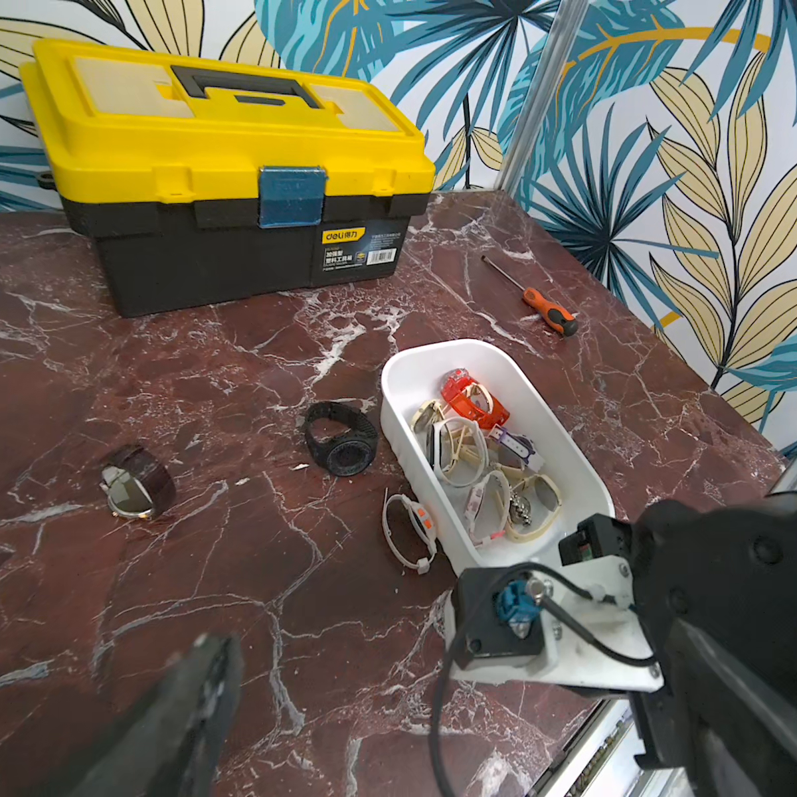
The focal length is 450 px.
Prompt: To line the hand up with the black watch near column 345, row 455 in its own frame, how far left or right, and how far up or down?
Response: Left 97 mm, down 138 mm.

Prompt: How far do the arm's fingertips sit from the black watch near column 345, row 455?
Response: 323 mm.

